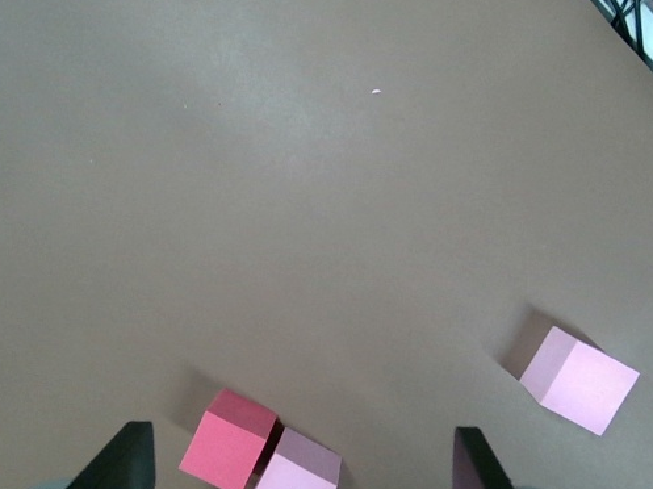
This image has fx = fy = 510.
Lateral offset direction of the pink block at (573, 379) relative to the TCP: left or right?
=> right
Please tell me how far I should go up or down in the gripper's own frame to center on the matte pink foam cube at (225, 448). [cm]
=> down by 12.7 centimetres
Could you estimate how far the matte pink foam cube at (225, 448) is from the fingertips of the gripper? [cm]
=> 31.1 centimetres
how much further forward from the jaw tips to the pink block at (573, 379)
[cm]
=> 25.5 centimetres
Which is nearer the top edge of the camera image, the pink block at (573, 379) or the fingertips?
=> the pink block at (573, 379)
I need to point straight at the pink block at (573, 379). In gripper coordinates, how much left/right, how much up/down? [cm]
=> right by 20.8 centimetres, then down by 6.0 centimetres
